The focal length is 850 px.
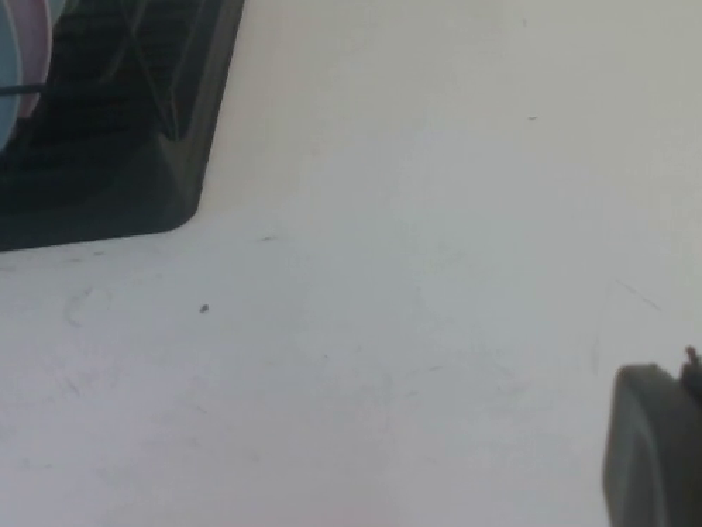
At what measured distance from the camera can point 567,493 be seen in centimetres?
25.9

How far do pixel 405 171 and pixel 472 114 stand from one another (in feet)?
0.182

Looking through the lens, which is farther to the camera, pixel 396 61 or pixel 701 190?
pixel 396 61

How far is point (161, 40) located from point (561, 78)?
21.2 centimetres

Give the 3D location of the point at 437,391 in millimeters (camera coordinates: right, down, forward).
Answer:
(30, 45, 297)

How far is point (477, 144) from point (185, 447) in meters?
0.202

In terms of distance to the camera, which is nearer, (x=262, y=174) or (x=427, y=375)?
(x=427, y=375)

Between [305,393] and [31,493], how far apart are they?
3.91 inches

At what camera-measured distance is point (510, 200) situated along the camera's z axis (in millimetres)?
372

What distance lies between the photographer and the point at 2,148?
15.63 inches

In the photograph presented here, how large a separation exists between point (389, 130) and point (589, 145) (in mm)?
99

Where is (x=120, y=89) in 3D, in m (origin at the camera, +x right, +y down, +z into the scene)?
(-0.109, -0.082, 0.402)

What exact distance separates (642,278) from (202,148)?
0.738ft

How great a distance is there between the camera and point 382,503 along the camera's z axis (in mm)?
267

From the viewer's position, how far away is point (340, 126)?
444 mm

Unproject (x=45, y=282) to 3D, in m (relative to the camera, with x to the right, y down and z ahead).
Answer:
(-0.138, 0.009, 0.385)

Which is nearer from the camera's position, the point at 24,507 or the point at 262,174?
the point at 24,507

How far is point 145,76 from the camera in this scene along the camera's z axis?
1.288ft

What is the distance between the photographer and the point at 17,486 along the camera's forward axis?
0.975 ft

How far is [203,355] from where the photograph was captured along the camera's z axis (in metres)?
0.331

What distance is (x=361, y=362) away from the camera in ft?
1.029
